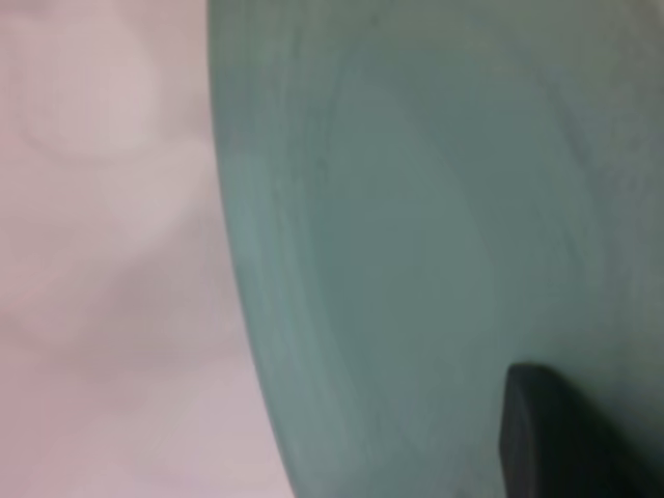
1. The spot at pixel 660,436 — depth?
~0.109 meters
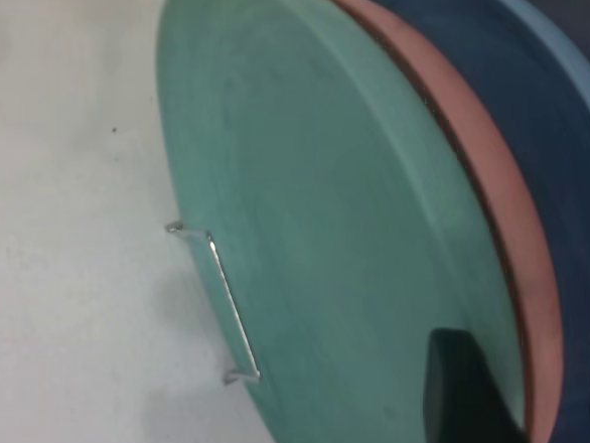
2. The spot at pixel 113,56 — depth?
~0.336 meters
